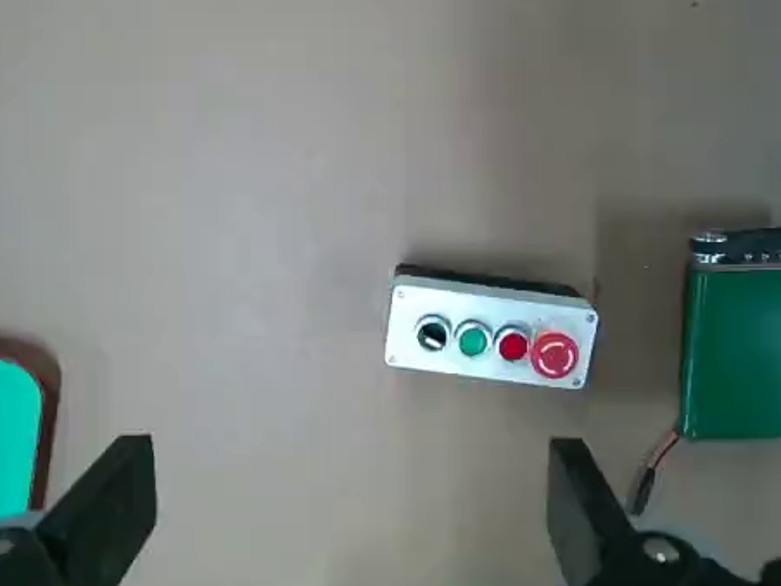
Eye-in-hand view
The sideways direction that takes the gripper away from the control box @ column 455, row 324 is left.
Best lateral move for the gripper to clear the emergency-stop button: left.
